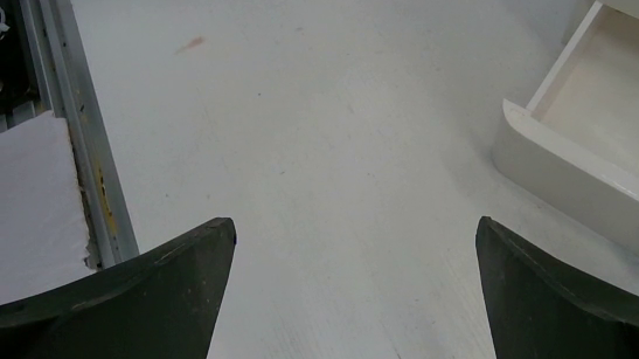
<question>Quick one: fingertip distance to the drawer at (x=619, y=125)?</question>
<answer>28.9 centimetres</answer>
